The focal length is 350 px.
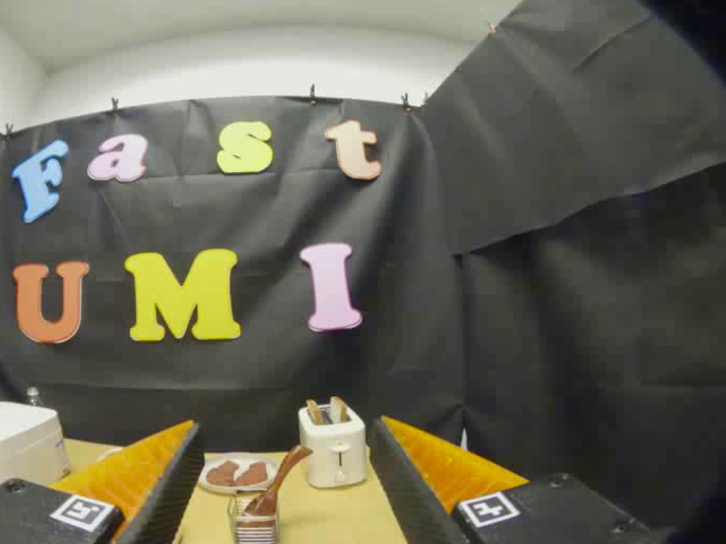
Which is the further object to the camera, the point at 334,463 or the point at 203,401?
the point at 203,401

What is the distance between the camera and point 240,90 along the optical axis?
1268 mm

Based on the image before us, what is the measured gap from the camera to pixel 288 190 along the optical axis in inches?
44.76

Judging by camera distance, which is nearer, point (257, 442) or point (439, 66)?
point (257, 442)

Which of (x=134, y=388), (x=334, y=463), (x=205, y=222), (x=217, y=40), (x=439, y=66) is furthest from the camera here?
(x=439, y=66)

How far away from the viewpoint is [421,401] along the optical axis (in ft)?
3.55

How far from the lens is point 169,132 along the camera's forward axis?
1.05 m

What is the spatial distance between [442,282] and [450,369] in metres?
0.34

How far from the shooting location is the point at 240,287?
100.7cm

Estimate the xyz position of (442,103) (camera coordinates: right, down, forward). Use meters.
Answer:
(0.374, -0.782, 1.242)

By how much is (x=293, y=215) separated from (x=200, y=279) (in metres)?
0.39

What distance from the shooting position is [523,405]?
2.878 feet

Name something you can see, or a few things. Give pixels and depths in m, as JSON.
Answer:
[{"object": "plate", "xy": [236, 474], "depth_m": 0.620}, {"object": "toaster", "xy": [333, 445], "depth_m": 0.609}, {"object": "holder", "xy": [255, 523], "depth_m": 0.345}]

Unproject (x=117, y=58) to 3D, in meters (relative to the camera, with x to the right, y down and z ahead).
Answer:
(-1.277, -1.480, 1.218)

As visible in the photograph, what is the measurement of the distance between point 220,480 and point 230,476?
28mm

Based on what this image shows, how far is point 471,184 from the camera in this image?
111.9 centimetres

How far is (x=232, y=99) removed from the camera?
1198 millimetres

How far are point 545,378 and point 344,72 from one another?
1.73 metres
